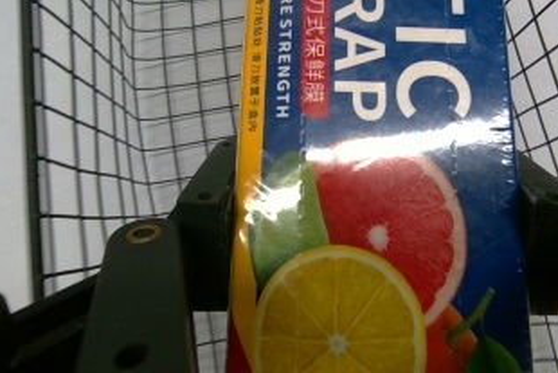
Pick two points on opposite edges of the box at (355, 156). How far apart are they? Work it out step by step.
Real size ≈ 5.6 cm
Edge pixels: (238, 156), (513, 156)
Size in the image = 513 − 238 = 275 px
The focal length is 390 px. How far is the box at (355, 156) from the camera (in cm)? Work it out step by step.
Depth = focal length × real size ÷ size in the image = 390 × 5.6 ÷ 275 = 7.9 cm
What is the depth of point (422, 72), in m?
0.082
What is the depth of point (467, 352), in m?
0.072
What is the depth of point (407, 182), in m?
0.078
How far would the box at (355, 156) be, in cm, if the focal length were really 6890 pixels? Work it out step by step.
Depth = focal length × real size ÷ size in the image = 6890 × 5.6 ÷ 275 = 140.3 cm
